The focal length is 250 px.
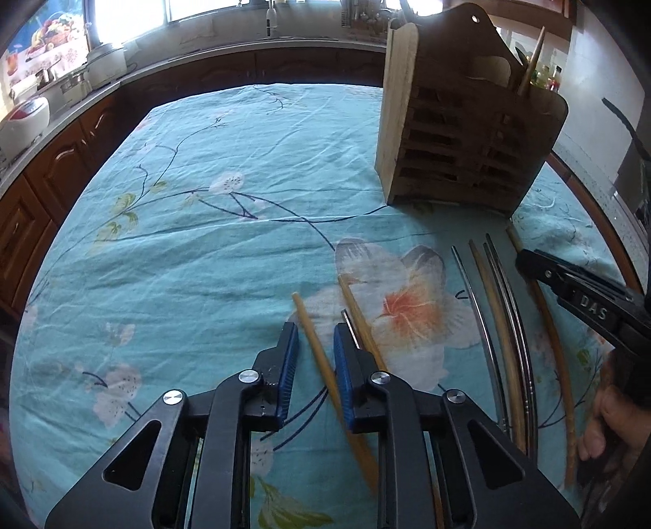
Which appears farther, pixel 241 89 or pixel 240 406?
pixel 241 89

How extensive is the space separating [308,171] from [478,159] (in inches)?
5.54

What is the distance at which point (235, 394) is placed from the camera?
0.217 ft

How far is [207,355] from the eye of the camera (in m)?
0.116

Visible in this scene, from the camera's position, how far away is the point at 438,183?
0.168 meters

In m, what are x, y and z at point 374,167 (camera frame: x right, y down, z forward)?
(0.056, -0.091, 0.214)

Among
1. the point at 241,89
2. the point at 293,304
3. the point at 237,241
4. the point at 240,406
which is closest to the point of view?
the point at 240,406

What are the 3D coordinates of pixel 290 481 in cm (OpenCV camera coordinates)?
(-1.0, 9.7, 8.3)

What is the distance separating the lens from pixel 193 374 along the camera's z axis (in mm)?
110

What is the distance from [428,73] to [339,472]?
0.696 ft

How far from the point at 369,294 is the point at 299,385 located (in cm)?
6.3

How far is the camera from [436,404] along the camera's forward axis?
0.063m

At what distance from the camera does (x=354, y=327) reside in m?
0.129

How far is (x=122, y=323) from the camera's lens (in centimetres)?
12.1

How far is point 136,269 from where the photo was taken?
14.5cm

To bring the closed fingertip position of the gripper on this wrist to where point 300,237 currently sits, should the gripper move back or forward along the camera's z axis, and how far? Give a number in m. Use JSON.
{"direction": "forward", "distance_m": 0.032}

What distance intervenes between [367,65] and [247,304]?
1181 mm

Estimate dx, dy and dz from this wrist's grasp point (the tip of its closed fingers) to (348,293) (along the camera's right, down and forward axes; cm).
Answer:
(2.0, -2.0, 0.7)

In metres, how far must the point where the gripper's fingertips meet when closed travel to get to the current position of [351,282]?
0.037

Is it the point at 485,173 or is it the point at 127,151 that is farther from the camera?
the point at 127,151

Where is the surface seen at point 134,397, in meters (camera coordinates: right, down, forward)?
(-0.098, 0.071, 0.097)

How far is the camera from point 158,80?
0.752 m

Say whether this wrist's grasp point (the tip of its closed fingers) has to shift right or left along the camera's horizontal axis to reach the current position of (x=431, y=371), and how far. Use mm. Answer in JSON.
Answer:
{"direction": "right", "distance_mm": 62}

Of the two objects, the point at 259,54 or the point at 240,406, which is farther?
the point at 259,54

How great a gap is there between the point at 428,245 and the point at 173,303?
0.555 ft

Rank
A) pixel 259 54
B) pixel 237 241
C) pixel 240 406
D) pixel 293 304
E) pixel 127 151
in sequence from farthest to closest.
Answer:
1. pixel 259 54
2. pixel 127 151
3. pixel 237 241
4. pixel 293 304
5. pixel 240 406

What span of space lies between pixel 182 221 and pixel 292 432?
0.523 feet
